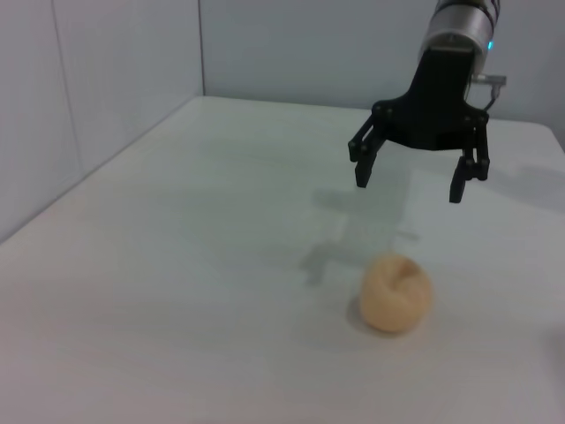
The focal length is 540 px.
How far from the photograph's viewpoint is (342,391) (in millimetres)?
377

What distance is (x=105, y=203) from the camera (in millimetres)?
610

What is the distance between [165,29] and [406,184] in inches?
16.48

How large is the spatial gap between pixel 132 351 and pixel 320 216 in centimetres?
26.3

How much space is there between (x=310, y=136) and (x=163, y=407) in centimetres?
52.5

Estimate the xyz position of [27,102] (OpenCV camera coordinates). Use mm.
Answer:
(-245, -111, 536)

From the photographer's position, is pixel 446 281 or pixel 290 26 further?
pixel 290 26

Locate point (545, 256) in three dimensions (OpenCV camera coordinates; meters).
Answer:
(0.265, 0.042, 0.535)

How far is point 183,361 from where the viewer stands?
15.67 inches

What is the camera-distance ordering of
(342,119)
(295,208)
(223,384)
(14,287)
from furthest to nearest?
(342,119)
(295,208)
(14,287)
(223,384)

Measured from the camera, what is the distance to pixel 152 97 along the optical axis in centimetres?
78.8

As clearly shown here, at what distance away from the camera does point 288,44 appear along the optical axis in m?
0.905

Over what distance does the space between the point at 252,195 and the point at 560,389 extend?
369mm

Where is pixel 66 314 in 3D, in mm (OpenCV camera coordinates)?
(-171, 82, 441)

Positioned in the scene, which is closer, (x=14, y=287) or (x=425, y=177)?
(x=14, y=287)

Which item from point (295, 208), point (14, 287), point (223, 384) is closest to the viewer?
point (223, 384)

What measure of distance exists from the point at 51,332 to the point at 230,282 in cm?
15.1

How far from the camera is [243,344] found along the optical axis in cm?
41.6

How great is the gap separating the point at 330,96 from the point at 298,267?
500 millimetres

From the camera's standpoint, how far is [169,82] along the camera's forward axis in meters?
0.836

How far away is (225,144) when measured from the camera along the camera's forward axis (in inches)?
30.43

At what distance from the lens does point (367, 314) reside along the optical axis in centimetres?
43.2

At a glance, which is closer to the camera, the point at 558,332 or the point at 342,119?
the point at 558,332
